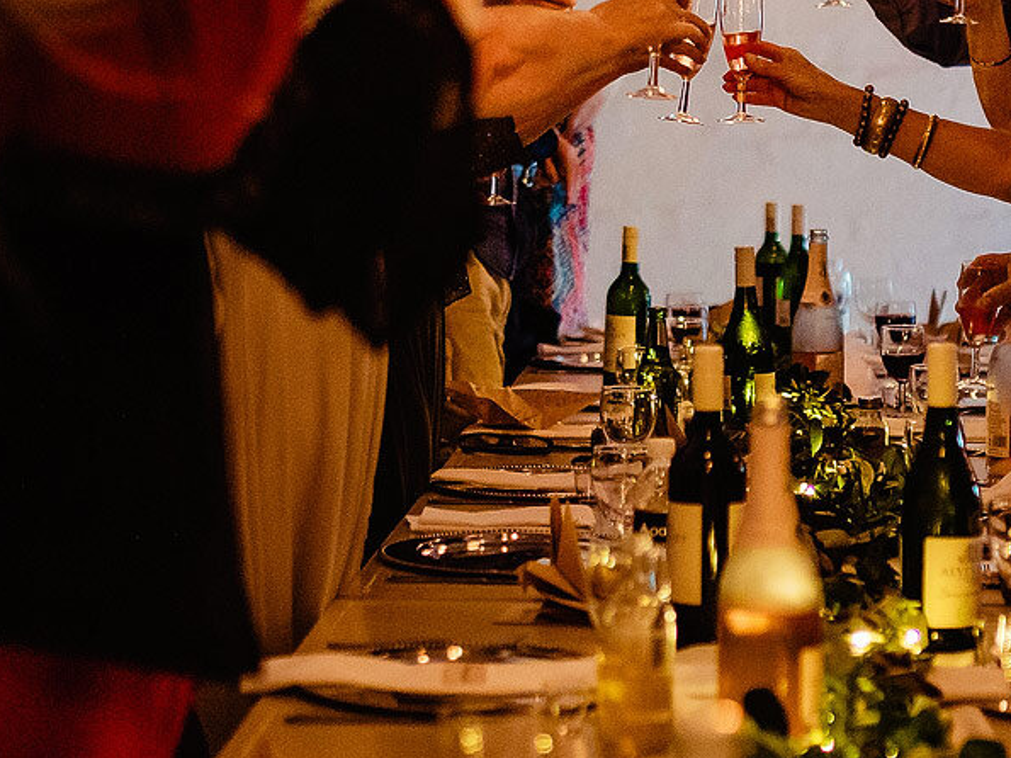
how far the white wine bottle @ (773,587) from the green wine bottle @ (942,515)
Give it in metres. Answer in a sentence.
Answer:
The actual distance between the white wine bottle @ (773,587) and the green wine bottle @ (942,515) is close to 0.64 meters.
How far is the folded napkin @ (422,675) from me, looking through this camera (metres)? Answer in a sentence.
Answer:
In camera coordinates, the folded napkin @ (422,675) has a depth of 2.86 meters.
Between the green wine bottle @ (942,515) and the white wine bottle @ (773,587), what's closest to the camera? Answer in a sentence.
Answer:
Of the green wine bottle @ (942,515) and the white wine bottle @ (773,587), the camera is closer to the white wine bottle.
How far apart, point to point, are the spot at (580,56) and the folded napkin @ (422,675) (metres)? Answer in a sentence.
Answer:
The estimated distance from the folded napkin @ (422,675) to the spot at (580,56) is 1.41 meters.
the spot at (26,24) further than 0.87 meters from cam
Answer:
Yes
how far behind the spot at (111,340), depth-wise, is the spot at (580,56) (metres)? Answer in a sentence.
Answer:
The range offset of the spot at (580,56) beyond the spot at (111,340) is 1.92 meters.
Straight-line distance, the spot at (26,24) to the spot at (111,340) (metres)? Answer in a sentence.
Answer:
The real-world distance between the spot at (26,24) and the spot at (111,340) is approximately 0.35 meters.
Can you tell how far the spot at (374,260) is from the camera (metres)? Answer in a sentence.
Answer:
The z-distance from the camera to the spot at (374,260) is 2.33 meters.
